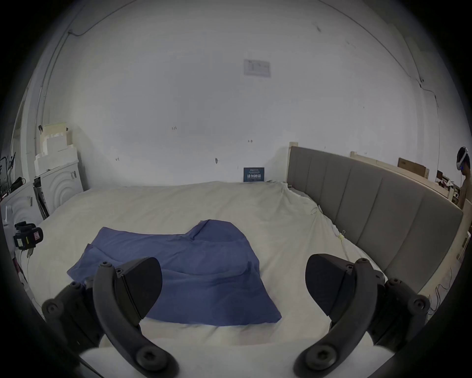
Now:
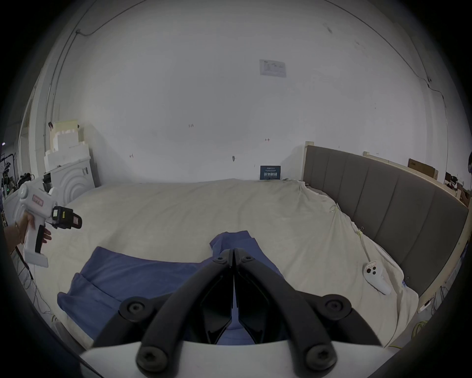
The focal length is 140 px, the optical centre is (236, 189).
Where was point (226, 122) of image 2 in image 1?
[209, 125]
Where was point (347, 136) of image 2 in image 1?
[333, 136]
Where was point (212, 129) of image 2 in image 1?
[195, 132]
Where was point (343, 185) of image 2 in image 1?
[325, 187]
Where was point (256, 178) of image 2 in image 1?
[239, 180]
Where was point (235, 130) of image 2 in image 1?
[218, 132]
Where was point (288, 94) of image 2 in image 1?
[272, 95]
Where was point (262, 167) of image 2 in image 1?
[245, 169]
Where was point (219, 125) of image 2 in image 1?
[201, 127]
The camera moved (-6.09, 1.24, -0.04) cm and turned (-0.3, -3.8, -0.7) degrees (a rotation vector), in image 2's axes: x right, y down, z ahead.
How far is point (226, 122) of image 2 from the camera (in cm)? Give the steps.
Same point in image 1: (209, 125)
Lens distortion: too large to triangulate
Depth ≈ 100.6 cm
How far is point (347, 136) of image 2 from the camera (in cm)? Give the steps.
Same point in image 1: (333, 136)
Lens distortion: too large to triangulate
Depth ≈ 102.3 cm
